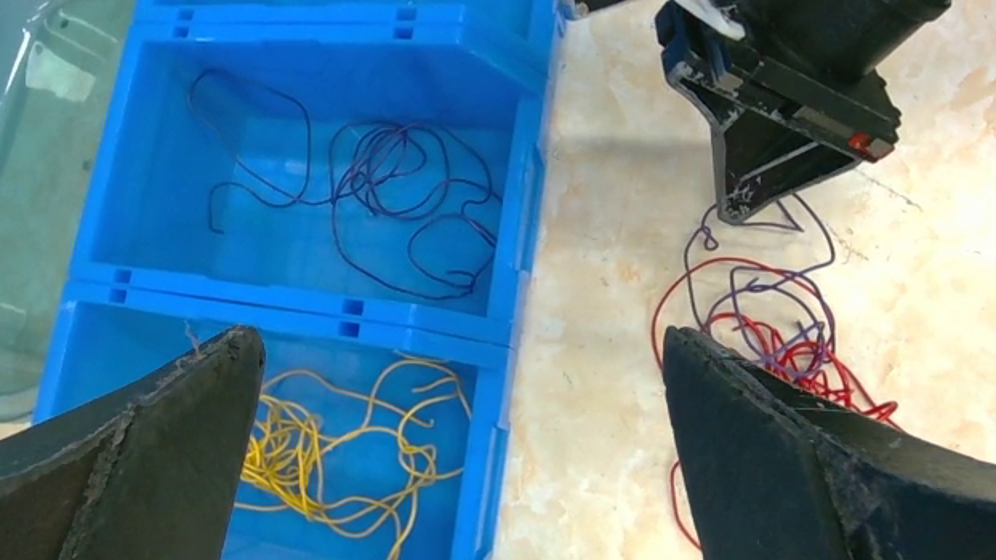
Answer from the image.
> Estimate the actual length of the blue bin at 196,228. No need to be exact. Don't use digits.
twenty-five centimetres
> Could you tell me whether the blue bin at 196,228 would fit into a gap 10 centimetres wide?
no
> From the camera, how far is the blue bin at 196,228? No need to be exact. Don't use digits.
forty-five centimetres
